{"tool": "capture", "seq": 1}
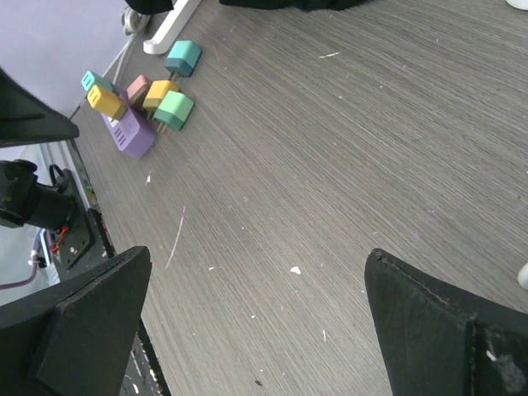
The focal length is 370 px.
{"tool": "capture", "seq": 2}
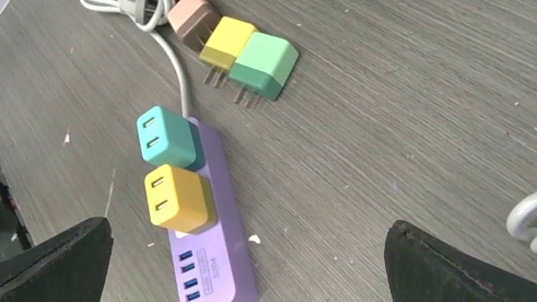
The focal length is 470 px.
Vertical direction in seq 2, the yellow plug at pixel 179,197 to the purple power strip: down.
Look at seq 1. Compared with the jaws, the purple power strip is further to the left in the image.
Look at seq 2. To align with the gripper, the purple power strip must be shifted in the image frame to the right.
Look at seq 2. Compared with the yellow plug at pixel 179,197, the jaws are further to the right in the image.
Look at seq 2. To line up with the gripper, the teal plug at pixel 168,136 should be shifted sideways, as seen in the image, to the right.
